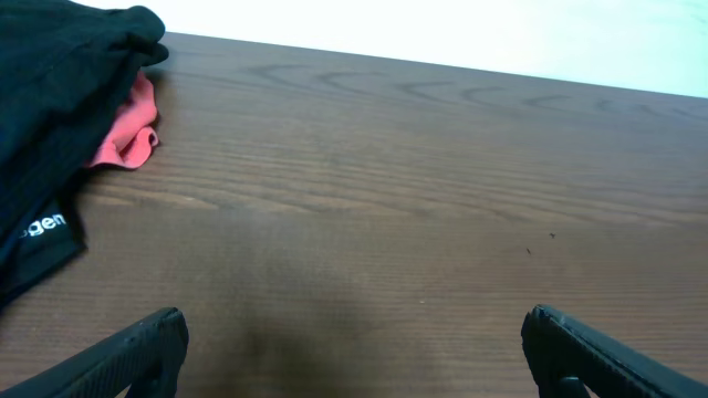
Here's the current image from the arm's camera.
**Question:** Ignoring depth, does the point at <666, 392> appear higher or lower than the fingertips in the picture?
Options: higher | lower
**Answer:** lower

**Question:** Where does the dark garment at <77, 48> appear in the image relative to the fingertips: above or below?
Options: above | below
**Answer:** above

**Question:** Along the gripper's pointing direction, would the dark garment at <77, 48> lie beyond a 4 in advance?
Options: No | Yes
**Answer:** Yes

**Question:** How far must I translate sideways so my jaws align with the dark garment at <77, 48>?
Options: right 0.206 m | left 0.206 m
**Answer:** left 0.206 m

